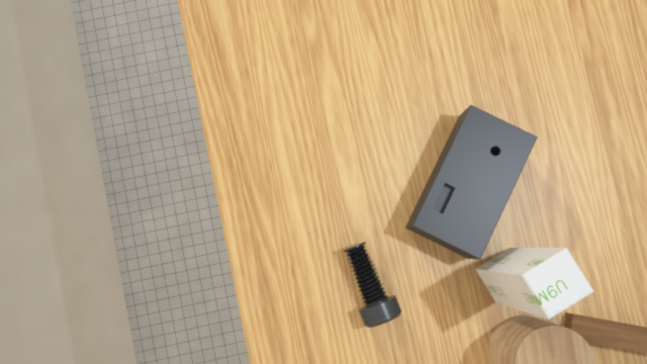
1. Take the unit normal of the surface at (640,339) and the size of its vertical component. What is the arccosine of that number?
0°.
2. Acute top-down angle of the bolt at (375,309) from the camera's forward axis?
23°.
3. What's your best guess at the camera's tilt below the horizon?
84°.
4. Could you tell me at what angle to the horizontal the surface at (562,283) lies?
0°.
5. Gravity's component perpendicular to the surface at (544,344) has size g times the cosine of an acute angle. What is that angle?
0°.
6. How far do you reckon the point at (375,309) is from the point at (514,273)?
9.2 cm.
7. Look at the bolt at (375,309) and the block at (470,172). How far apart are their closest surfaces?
2.7 cm.
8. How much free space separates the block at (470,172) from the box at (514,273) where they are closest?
0.8 cm.
